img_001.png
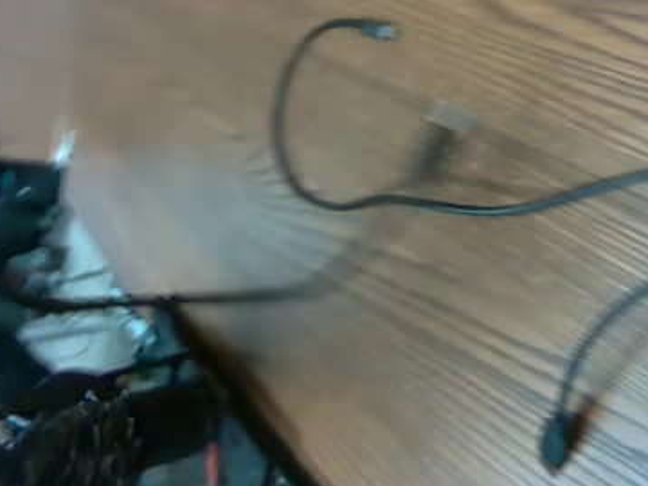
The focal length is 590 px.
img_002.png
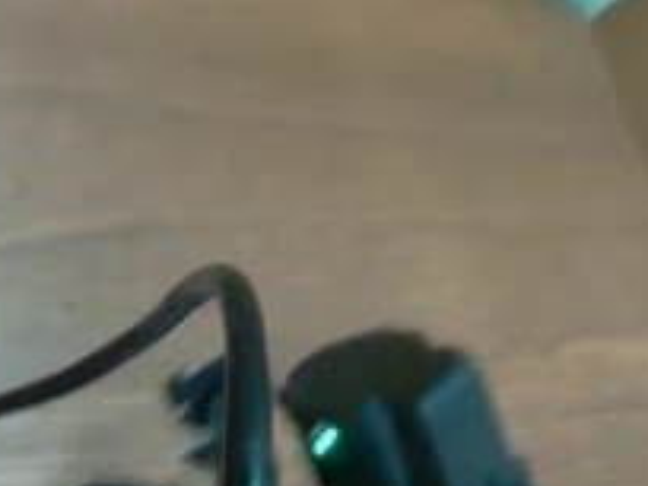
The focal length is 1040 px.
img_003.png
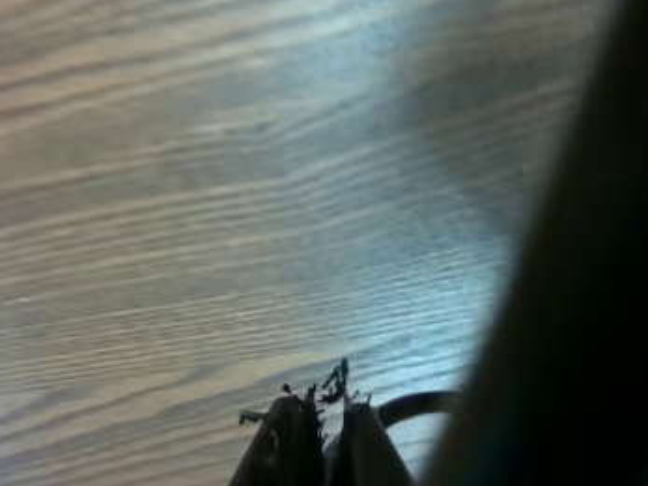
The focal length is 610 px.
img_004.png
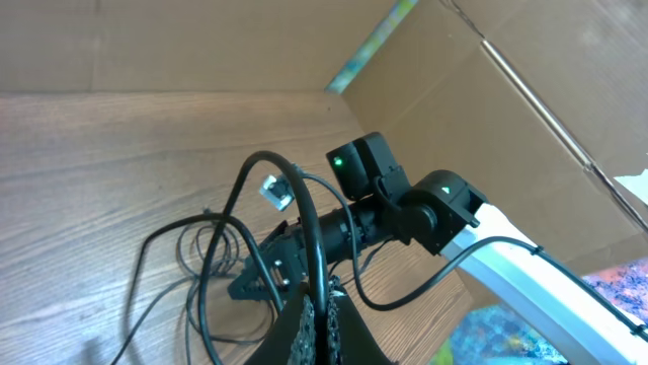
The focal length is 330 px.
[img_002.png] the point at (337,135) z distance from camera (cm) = 84
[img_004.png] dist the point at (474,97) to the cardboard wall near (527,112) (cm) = 13
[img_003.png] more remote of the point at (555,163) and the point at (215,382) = point at (215,382)
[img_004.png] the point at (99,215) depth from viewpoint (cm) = 53
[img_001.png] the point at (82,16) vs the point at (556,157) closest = point at (556,157)
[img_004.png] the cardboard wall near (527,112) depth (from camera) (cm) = 80
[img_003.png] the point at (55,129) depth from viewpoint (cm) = 22
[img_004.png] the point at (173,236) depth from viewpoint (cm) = 58
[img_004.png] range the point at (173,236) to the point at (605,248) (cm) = 93
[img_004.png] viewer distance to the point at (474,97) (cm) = 88
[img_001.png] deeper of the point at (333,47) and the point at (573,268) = point at (333,47)
